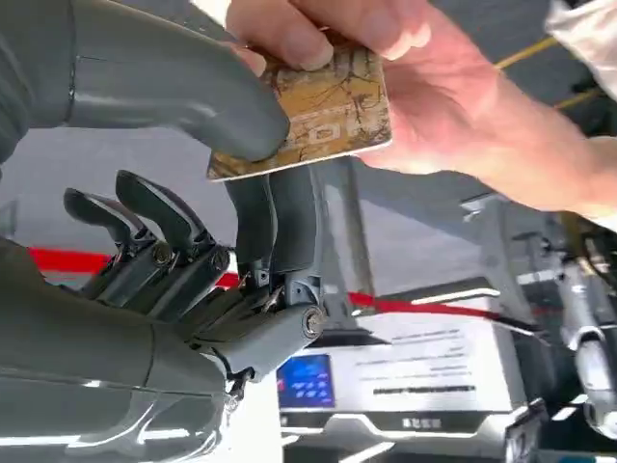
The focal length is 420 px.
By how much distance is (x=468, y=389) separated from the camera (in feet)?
19.786

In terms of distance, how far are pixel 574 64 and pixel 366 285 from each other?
4.105 feet

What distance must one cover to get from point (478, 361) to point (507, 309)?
3.515 meters

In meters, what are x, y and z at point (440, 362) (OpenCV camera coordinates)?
(1.942, 1.939, 6.273)

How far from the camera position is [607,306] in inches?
59.84

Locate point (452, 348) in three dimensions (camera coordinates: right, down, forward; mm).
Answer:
(2109, 1723, 6228)

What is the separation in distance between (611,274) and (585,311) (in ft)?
0.597

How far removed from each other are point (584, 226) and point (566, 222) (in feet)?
0.241

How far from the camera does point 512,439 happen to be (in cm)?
400.7

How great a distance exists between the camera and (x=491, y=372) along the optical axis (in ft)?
19.497

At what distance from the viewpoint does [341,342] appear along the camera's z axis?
46.69 inches

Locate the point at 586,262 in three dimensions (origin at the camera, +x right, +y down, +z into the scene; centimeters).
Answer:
(102.4, 11.6, 158.7)

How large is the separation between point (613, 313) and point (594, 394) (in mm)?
295

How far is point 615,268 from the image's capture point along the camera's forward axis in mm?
1525

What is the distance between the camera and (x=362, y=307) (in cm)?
163.8

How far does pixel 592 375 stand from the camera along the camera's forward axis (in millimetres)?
1424

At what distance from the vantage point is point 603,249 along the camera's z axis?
1580 millimetres
